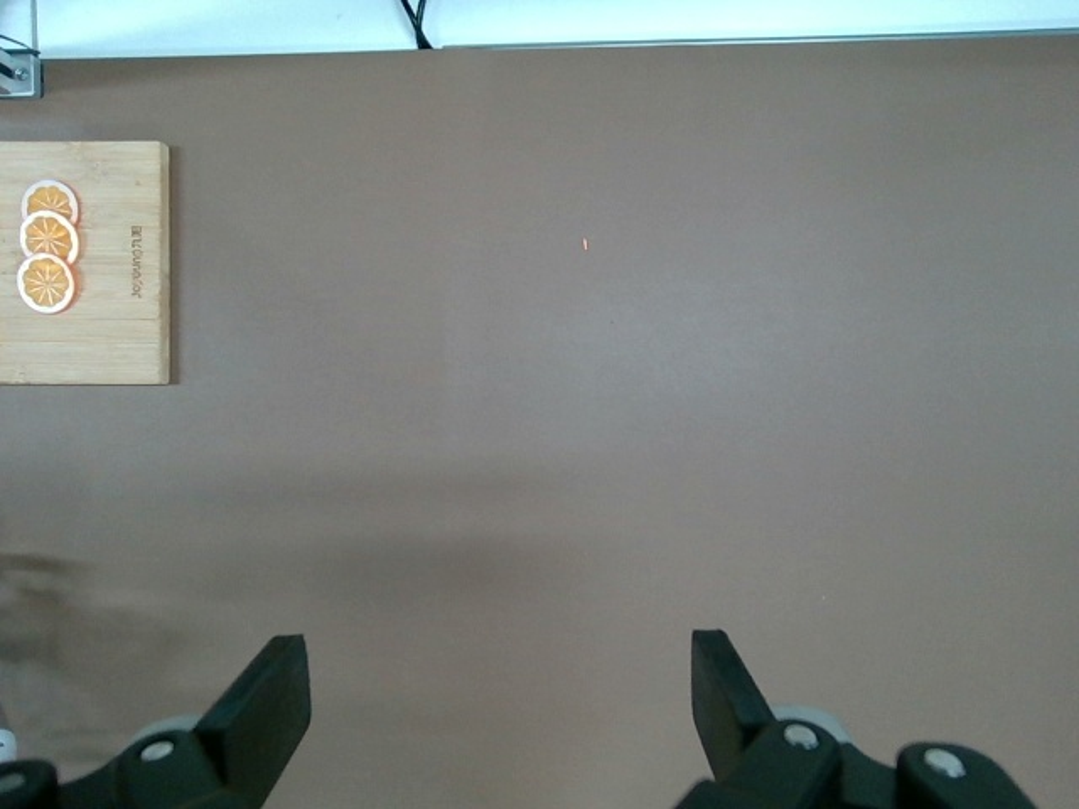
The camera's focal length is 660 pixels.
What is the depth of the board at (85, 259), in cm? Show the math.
Actual size: about 23.5 cm
Edge pixels: (85, 142), (85, 383)
Size in the image = 383 - 142 = 241 px
Depth = focal length * actual size / size in the image = 660 * 23.5 / 241 = 64.4 cm
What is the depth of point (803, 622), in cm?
62.6
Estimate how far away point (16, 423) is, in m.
0.652
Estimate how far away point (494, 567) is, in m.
0.637
